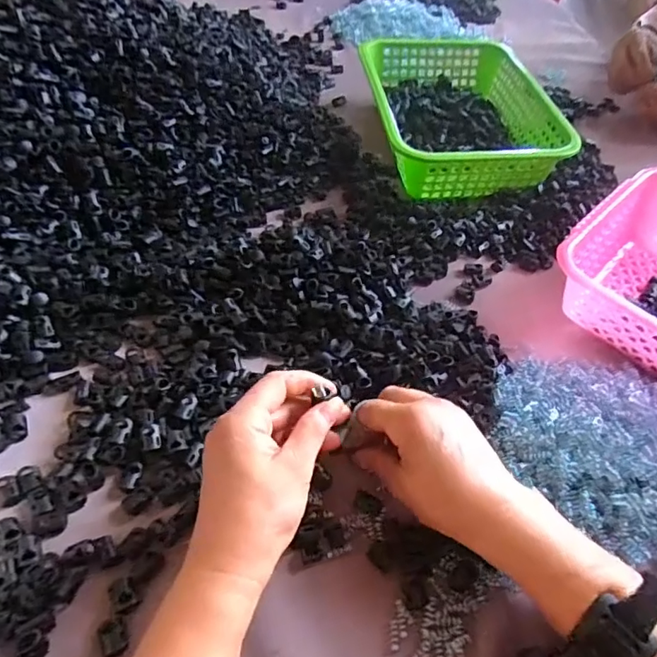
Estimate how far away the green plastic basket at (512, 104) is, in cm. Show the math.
Edge pixels: (385, 135), (581, 137)
True size ≈ 26.1 cm
Size in the image = √((581 − 385)² + (137 − 135)²) = 196 px
Focal length ≈ 520 px
Distance = focal length × true size / size in the image = 520 × 26.1 / 196 = 69.2 cm
